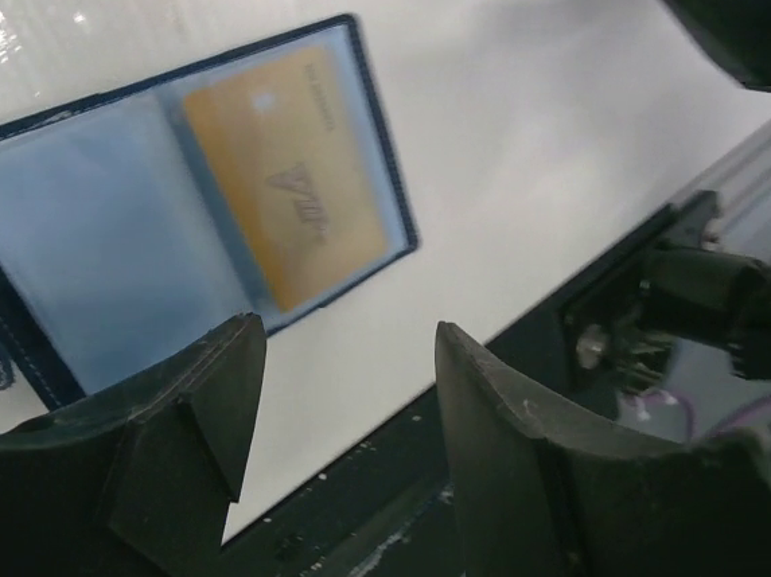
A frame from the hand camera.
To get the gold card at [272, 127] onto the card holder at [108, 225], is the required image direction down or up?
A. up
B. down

B

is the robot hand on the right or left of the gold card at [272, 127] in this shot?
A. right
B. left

A

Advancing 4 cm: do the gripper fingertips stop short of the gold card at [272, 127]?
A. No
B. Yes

B

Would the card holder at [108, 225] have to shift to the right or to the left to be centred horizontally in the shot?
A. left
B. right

B

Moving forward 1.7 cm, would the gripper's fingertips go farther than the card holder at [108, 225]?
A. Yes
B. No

B

